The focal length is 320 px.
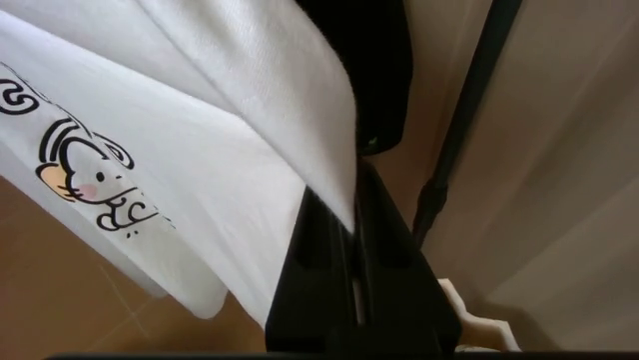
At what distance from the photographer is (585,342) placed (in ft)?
2.421

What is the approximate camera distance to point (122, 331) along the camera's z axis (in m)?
1.037

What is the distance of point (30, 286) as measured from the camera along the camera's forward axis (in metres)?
1.128

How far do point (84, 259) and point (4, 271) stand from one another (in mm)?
277

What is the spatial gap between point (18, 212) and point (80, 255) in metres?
0.411

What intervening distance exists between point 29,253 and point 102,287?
1.195ft

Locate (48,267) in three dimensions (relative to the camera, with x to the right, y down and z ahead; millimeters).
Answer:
(-1013, 324, 1176)

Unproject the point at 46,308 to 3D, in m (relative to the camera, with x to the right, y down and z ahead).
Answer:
(-0.935, 0.437, 1.077)

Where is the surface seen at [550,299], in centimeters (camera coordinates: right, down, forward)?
(54.9, 28.2, 75.3)

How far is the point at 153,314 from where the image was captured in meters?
1.079

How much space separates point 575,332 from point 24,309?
1647 millimetres

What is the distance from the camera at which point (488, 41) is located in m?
0.254

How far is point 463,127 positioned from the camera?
31.3cm

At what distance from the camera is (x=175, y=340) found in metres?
1.033

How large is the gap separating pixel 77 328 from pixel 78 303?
0.298 feet

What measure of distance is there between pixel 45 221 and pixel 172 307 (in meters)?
0.720

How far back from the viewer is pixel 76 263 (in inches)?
46.84

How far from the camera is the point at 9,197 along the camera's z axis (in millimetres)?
1391
